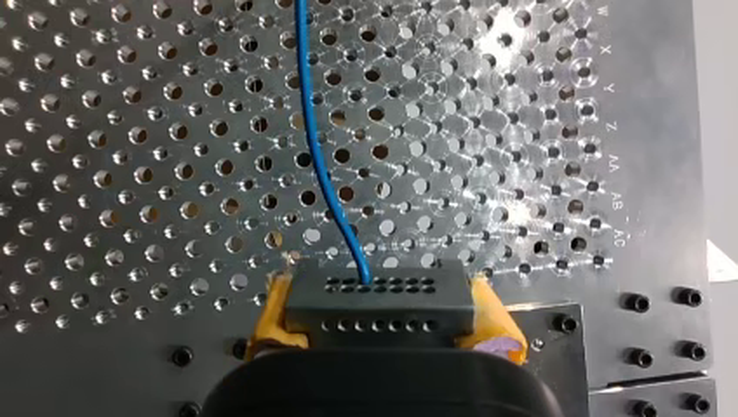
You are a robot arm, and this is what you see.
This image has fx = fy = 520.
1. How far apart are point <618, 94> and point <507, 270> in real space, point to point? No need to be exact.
4 in
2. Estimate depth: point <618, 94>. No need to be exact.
11 in
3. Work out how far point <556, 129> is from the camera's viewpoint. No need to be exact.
11 in
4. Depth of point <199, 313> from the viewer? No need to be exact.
11 in
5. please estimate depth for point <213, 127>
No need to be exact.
11 in
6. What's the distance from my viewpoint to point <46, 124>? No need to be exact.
10 in
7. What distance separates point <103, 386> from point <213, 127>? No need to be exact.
6 in
